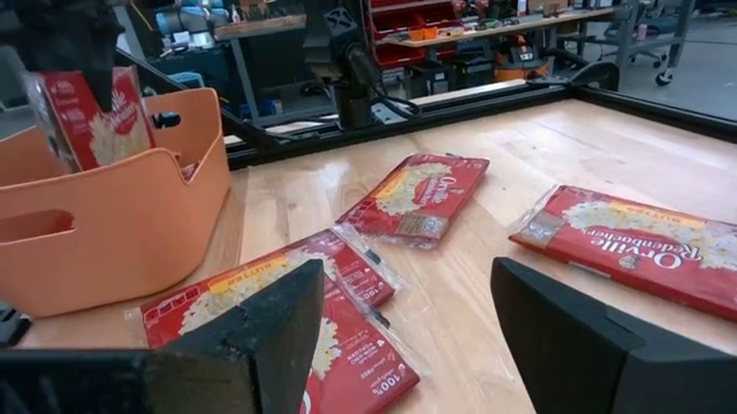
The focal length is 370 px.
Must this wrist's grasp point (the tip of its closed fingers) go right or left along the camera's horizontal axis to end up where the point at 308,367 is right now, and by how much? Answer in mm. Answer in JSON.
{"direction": "left", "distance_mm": 26}

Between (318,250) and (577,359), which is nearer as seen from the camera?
(577,359)

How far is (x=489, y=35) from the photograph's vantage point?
277.1 centimetres

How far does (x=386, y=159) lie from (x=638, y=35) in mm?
3766

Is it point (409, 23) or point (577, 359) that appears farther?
point (409, 23)

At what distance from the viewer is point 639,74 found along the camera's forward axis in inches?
135.65

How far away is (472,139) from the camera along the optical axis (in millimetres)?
516

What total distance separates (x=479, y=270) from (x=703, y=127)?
1.225 ft

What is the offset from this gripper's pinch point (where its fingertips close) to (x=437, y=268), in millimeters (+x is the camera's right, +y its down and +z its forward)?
(41, 28, 181)

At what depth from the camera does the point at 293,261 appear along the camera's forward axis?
0.298 metres

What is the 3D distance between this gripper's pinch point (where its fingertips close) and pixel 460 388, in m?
0.128

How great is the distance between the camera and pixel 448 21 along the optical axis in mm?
3206

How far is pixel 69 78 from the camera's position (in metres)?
0.287

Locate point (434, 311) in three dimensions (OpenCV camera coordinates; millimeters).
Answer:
(44, 70, 253)

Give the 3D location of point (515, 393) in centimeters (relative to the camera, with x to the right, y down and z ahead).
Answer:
(7.6, 9.8, 19.4)

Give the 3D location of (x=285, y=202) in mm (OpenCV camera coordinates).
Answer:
(-97, -6, 424)

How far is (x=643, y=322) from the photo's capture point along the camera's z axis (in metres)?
0.067

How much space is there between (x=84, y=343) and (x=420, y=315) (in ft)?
0.807

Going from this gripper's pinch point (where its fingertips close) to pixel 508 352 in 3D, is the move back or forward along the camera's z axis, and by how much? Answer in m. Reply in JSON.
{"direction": "forward", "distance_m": 0.108}

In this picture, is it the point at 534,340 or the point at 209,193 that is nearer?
the point at 534,340

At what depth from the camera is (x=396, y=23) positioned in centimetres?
363.2

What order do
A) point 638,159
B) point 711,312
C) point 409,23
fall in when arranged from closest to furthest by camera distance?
point 711,312 < point 638,159 < point 409,23

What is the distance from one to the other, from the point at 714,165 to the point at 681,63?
171.60 inches

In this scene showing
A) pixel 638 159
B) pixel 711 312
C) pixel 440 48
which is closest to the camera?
pixel 711 312

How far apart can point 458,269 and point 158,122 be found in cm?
40.3

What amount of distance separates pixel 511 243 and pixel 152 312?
28.1cm

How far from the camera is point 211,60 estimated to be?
7.806ft
